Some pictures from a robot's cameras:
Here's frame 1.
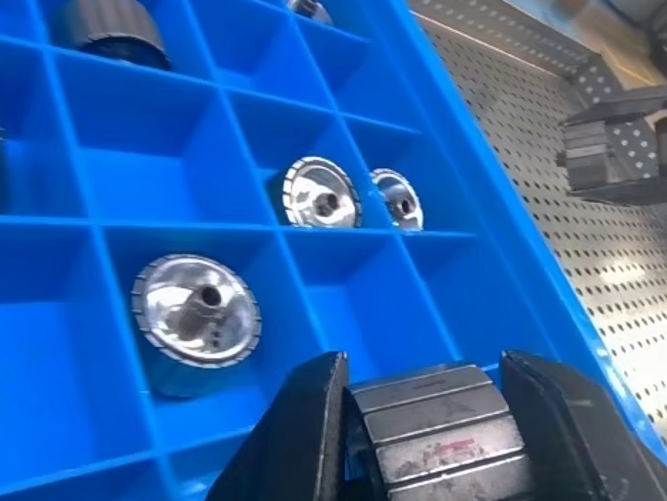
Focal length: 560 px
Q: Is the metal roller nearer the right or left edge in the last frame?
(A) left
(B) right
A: A
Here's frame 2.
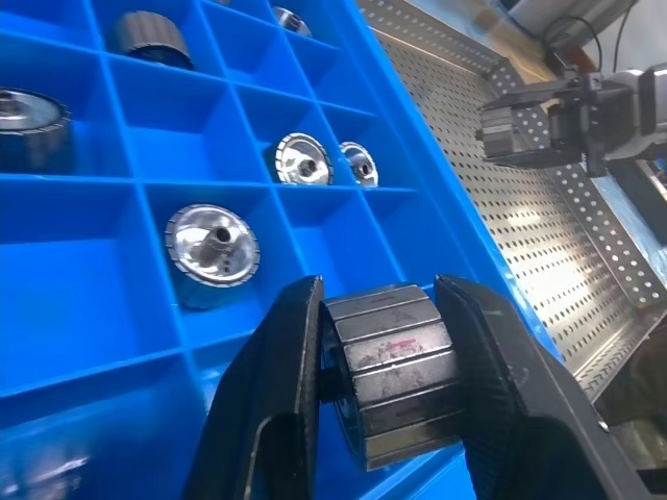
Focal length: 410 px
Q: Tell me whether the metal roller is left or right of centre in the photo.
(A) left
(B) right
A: A
